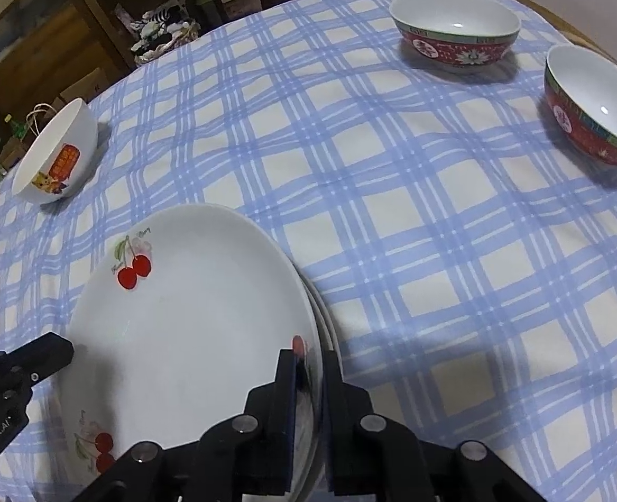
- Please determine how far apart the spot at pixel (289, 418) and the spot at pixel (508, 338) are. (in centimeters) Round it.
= 12
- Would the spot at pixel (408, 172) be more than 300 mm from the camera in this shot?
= No
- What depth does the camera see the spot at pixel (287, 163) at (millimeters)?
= 217
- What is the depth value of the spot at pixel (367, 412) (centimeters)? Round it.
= 8
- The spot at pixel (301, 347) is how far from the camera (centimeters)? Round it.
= 12
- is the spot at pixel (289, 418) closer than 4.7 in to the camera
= Yes
